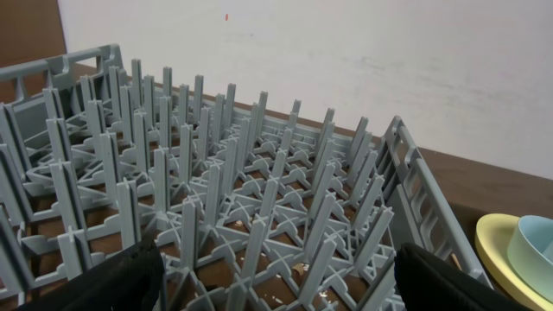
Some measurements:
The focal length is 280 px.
From the hand's current position, the light blue bowl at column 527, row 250 is to the right.
The light blue bowl lies ahead of the gripper tips, along the gripper axis, by 17 centimeters.
